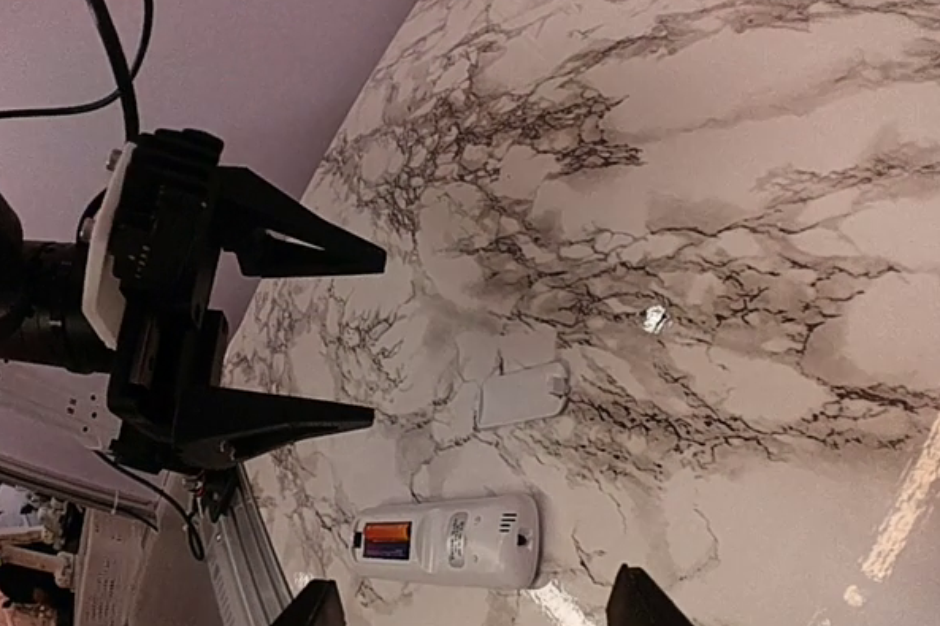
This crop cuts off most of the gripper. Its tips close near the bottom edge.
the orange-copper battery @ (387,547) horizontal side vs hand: left
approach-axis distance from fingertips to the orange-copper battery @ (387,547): 14.3 cm
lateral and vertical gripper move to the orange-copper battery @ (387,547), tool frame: left 4.5 cm, down 15.2 cm
